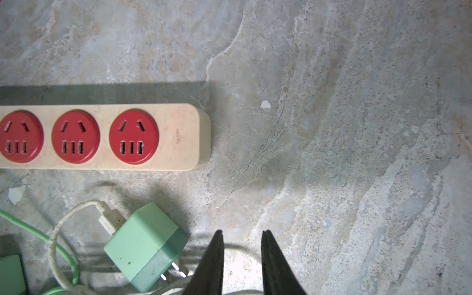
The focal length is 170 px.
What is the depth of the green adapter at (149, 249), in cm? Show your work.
Actual size ≈ 4.6 cm
Endpoints: (123, 225), (169, 268)
Size in pixels = √((169 − 123)² + (268 − 225)²) = 63 px
Depth = focal length × actual size ÷ size in pixels = 170 × 4.6 ÷ 63 = 12.4 cm
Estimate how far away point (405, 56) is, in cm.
14.0
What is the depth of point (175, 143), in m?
0.124
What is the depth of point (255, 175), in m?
0.146
